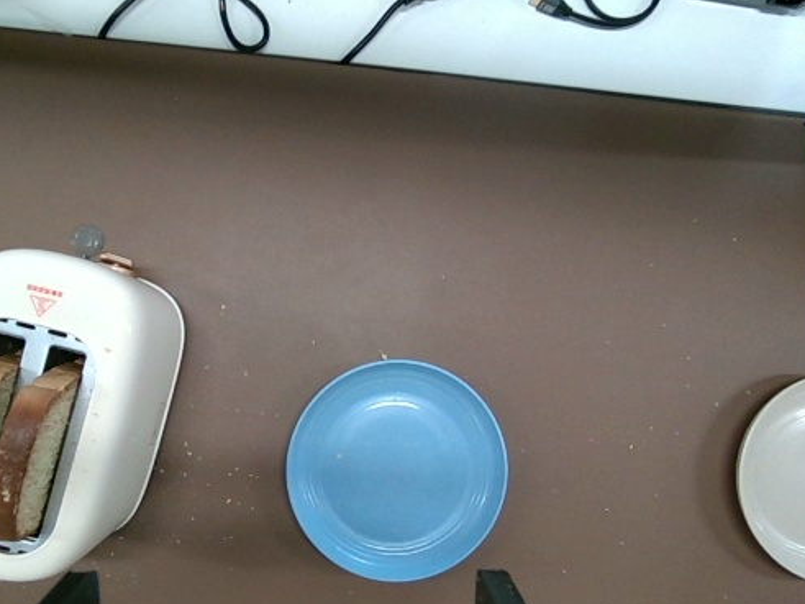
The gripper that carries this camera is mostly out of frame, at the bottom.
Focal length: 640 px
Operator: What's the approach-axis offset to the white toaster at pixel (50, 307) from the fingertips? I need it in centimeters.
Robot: 26.0
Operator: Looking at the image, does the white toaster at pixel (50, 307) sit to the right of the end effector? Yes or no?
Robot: no
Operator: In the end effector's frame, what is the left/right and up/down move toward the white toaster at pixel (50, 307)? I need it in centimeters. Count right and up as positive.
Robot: (-17.5, 6.3)
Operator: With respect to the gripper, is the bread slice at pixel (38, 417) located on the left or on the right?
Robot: left
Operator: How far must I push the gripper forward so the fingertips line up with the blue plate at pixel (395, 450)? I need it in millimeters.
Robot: 413
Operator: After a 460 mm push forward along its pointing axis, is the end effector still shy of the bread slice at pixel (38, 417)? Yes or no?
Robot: no
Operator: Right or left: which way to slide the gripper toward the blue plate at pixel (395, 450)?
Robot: right
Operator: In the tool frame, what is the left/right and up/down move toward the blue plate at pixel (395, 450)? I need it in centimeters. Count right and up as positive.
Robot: (7.0, -7.2)
